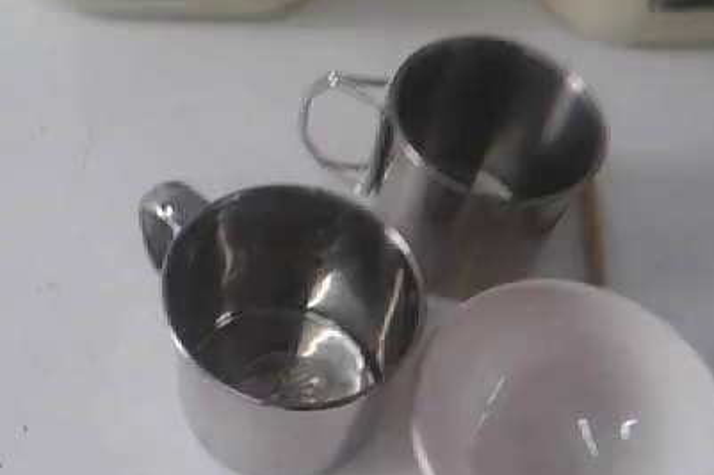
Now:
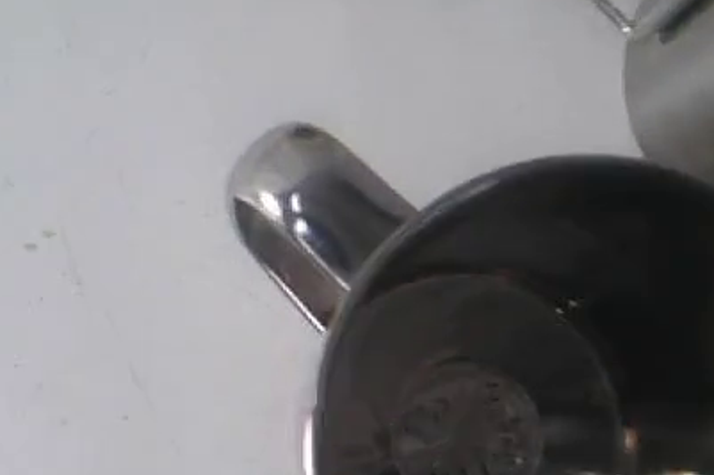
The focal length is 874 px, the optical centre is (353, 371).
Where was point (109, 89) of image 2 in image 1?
[92, 226]
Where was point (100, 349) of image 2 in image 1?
[74, 345]
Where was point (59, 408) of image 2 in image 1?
[48, 373]
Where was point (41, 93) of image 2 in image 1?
[56, 227]
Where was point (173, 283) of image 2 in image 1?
[119, 315]
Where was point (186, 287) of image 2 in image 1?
[126, 317]
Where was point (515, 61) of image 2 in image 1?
hidden
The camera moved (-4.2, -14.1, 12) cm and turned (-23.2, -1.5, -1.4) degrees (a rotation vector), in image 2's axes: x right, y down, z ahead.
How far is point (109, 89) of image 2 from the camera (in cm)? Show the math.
Match in image 1: (92, 226)
Lens distortion: small
Corrected for the turn = (92, 226) rotated by (23.2, 1.5, 1.4) degrees = (84, -193)
Disparity in y = -193 - 89 = -282 px
Pixels from centre = -193 - 371 = -564 px
Depth = (focal length * move down - pixels from centre * move ahead) / disparity = (874 * (-14.1) - (-564) * 12) / (-282) = (-12323.4 - (-6768)) / (-282) = -5555.4 / (-282) = 19.7 cm
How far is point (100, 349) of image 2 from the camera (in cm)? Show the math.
Match in image 1: (74, 345)
Lens distortion: small
Corrected for the turn = (74, 345) rotated by (23.2, 1.5, 1.4) degrees = (77, -40)
Disparity in y = -40 - 349 = -389 px
Pixels from centre = -40 - 371 = -411 px
Depth = (focal length * move down - pixels from centre * move ahead) / disparity = (874 * (-14.1) - (-411) * 12) / (-389) = (-12323.4 - (-4932)) / (-389) = -7391.4 / (-389) = 19.0 cm
